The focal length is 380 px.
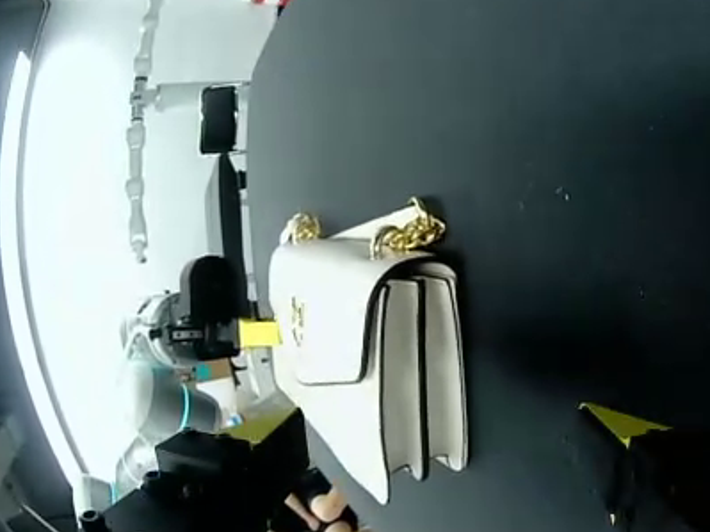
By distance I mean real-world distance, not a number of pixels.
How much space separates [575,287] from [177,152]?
9.648 ft

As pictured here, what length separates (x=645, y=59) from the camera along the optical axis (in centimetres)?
8.2

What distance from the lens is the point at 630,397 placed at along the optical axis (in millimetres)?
102

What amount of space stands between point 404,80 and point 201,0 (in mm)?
3551

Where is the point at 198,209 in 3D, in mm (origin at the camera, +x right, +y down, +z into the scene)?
(-1194, -418, 2641)

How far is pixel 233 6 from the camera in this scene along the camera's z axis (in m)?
2.69

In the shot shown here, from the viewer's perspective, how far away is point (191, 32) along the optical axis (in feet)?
8.37

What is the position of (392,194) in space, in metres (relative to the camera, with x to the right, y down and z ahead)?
(0.023, -0.045, 0.233)

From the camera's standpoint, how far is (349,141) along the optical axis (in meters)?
0.28

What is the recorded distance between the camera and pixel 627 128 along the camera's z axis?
9.4cm

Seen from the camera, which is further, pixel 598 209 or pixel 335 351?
pixel 335 351

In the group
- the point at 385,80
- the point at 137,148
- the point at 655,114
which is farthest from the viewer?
the point at 137,148

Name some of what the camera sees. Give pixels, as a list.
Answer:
- gold chain (410,233)

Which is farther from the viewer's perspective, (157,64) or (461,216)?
(157,64)

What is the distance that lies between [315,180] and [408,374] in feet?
0.78

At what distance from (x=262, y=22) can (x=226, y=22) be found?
341 millimetres

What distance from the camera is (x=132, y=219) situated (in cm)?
178.6

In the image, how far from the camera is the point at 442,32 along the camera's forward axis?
171mm
